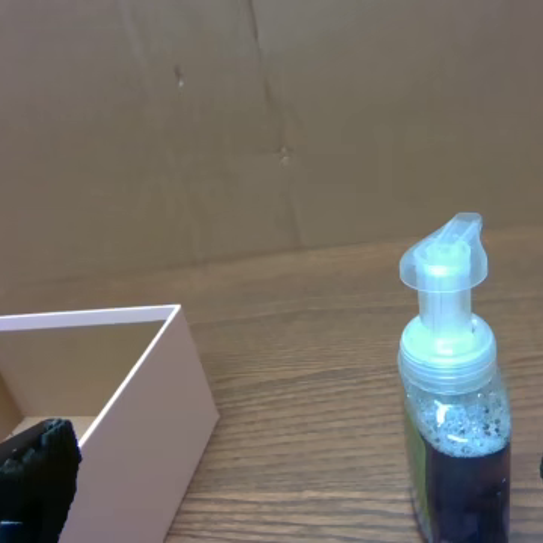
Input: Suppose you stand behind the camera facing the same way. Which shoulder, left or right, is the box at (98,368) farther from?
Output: right
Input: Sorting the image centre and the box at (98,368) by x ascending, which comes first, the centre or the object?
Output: the object
